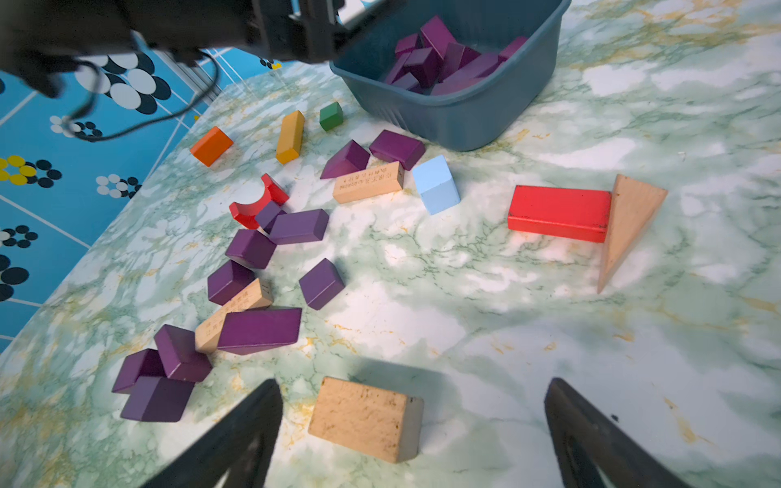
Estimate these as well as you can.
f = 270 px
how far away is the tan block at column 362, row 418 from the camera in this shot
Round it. Roughly 15 centimetres.
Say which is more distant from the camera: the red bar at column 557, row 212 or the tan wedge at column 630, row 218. It would be the red bar.
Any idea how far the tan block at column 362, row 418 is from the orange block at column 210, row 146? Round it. ~49 centimetres
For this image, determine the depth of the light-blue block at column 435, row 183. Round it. It's about 22 centimetres away.
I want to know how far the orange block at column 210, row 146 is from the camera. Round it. Around 46 centimetres.
